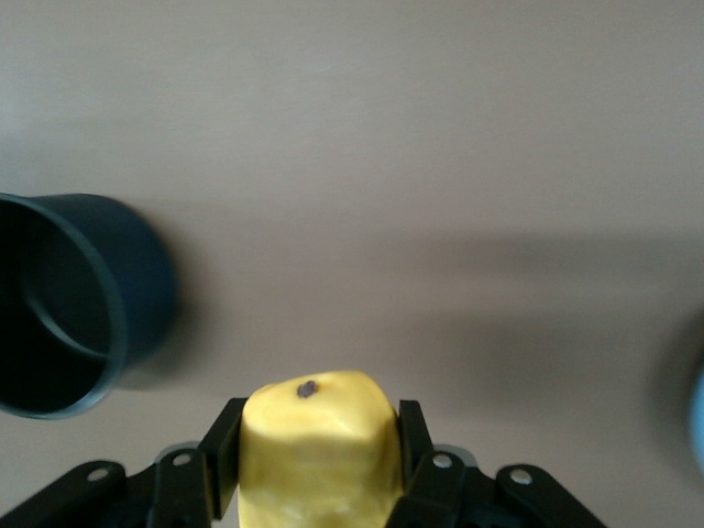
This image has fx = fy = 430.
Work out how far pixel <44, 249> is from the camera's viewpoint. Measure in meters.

Estimated at 0.382 meters.

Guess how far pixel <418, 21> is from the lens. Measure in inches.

11.7 inches.

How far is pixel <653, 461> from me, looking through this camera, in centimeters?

It's about 33.9 centimeters away.

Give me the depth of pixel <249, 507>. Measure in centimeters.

13.5 centimeters or so.

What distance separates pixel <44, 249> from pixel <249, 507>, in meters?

Somewhere around 0.362 meters.

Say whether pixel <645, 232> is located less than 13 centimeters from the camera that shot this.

No

